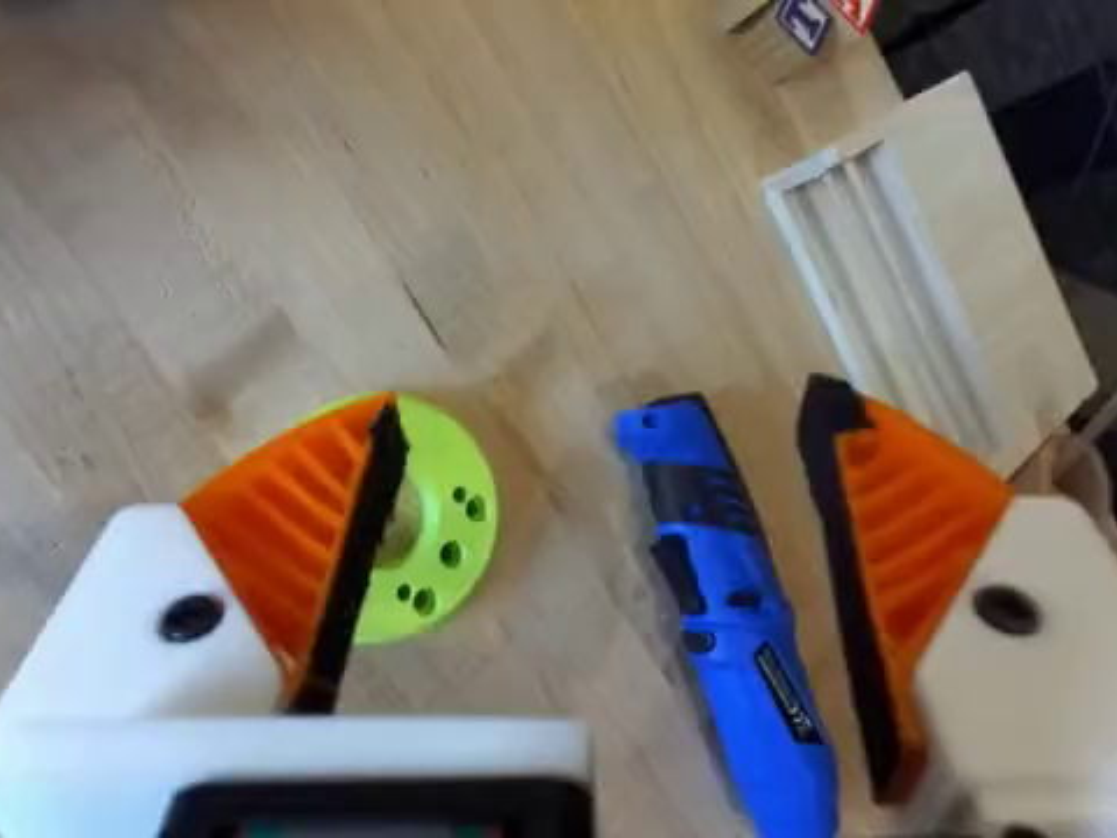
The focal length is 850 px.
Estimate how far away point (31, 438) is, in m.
0.266
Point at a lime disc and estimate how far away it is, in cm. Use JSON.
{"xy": [415, 513], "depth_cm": 30.9}
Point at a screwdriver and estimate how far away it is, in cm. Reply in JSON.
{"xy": [720, 592], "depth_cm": 33.1}
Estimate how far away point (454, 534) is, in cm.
30.6
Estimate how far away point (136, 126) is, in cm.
29.4
